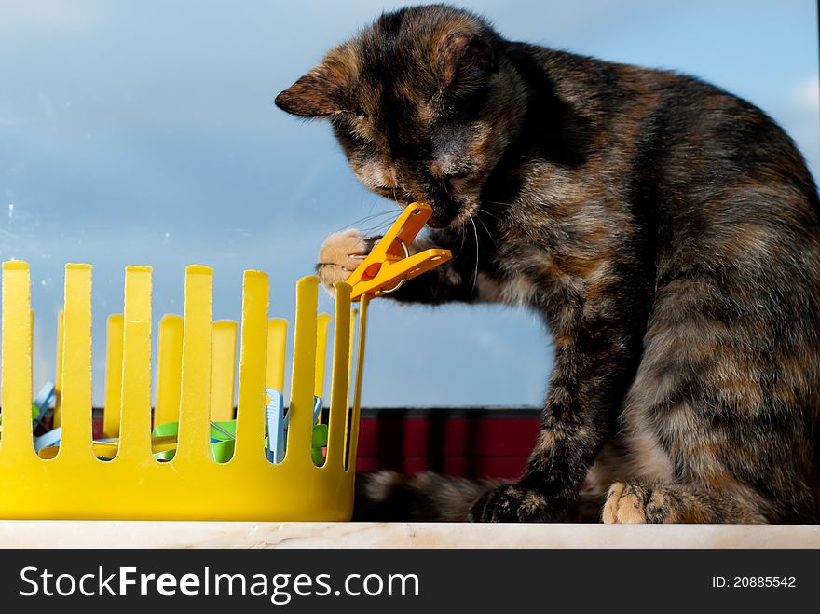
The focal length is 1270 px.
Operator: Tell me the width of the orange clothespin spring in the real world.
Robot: About 0.029 meters.
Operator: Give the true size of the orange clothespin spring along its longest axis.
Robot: About 0.068 meters.
